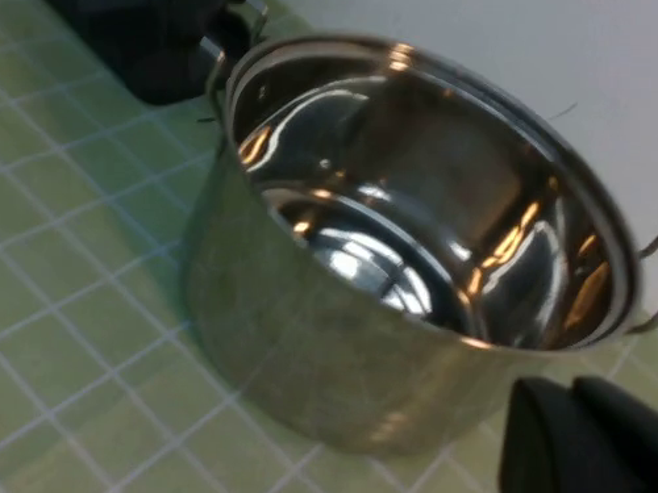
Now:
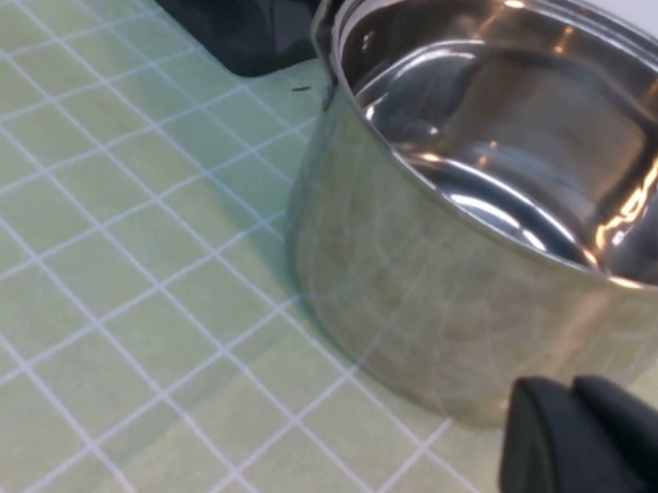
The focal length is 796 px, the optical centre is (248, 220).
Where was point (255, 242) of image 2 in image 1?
[151, 268]
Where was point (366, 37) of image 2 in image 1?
[262, 88]
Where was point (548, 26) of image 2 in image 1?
[430, 88]
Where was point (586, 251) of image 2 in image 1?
[460, 292]
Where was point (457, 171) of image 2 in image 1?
[346, 208]
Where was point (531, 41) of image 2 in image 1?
[415, 98]
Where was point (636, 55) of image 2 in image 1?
[508, 121]
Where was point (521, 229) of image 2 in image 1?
[403, 266]
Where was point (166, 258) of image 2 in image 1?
[61, 281]
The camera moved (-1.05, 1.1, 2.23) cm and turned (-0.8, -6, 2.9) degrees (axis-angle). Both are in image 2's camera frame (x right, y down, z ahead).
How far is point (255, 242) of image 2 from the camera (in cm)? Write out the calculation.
Match in image 1: (151, 268)
Lens distortion: small
With the camera's turn undone = (151, 268) rotated by (0.8, 6, -2.9) degrees = (237, 259)
Shift in x = 237 - 255 = -18 px
Pixels from centre = 237 - 248 = -11 px
Depth = (focal length × move right - pixels from centre × move ahead) / shift = (796 × (-1.05) - (-11) × 2.23) / (-18) = (-835.8 - (-24.53)) / (-18) = -811.27 / (-18) = 45.1 cm
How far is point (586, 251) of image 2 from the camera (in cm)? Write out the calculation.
Match in image 1: (460, 292)
Lens distortion: small
With the camera's turn undone = (460, 292) rotated by (0.8, 6, -2.9) degrees = (555, 270)
Shift in x = 555 - 586 = -31 px
Pixels from centre = 555 - 248 = 307 px
Depth = (focal length × move right - pixels from centre × move ahead) / shift = (796 × (-1.05) - 307 × 2.23) / (-31) = (-835.8 - 684.61) / (-31) = -1520.41 / (-31) = 49.0 cm
